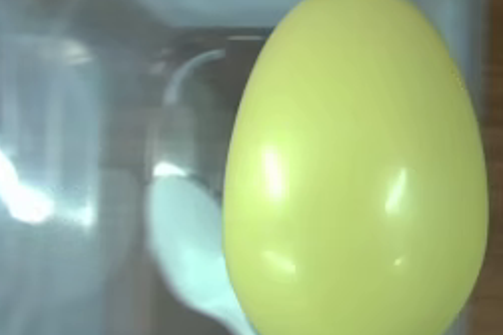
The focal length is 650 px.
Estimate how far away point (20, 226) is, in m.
0.281
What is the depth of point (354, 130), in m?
0.084
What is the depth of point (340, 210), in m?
0.084
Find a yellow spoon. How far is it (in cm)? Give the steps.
Position in the image: (356, 168)
Endpoints: (232, 284), (472, 284)
Size in the image = 472 - 232 = 240 px
Physical size ~ 3.3 cm
Distance from the camera = focal length * physical size / size in the image = 650 * 3.3 / 240 = 8.9 cm
